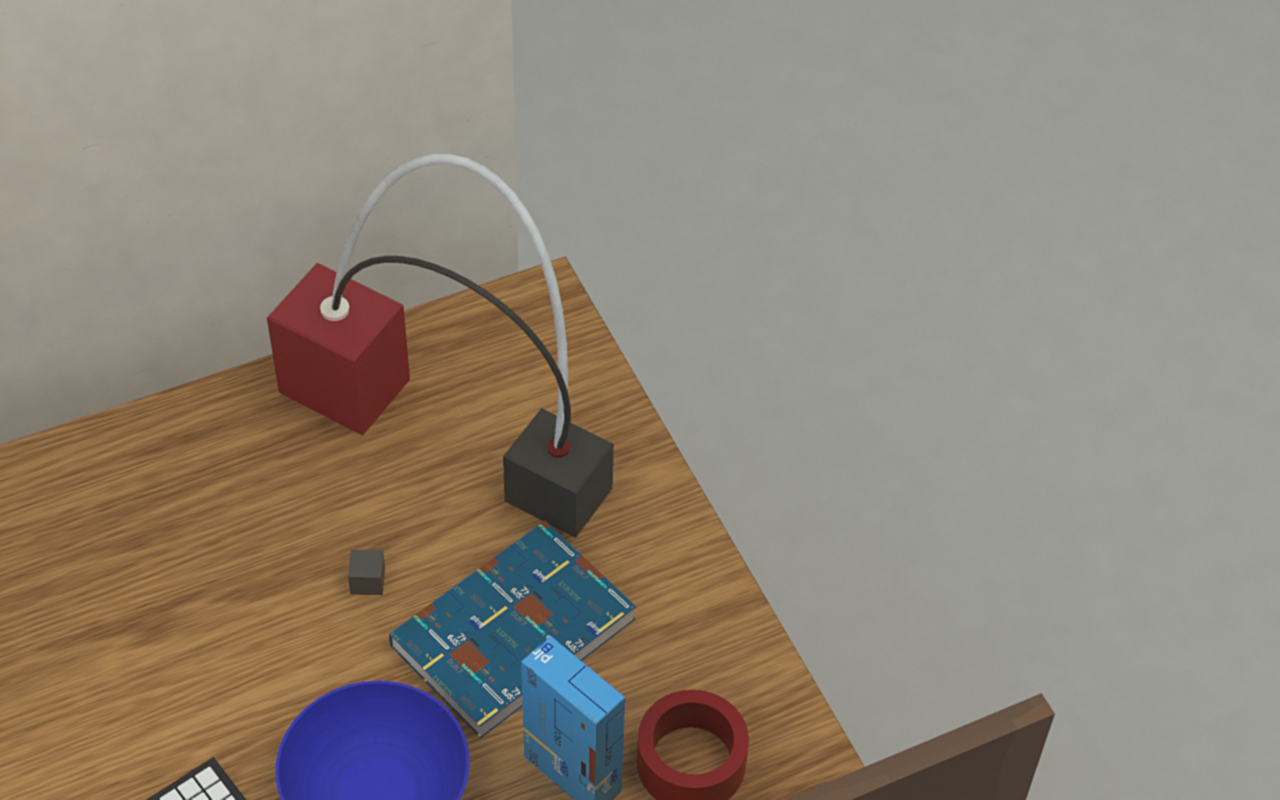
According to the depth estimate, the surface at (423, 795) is 2.15 m from the camera.
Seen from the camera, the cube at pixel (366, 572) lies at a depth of 2.27 m.
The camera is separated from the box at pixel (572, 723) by 2.04 m.
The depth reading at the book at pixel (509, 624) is 2.24 m.
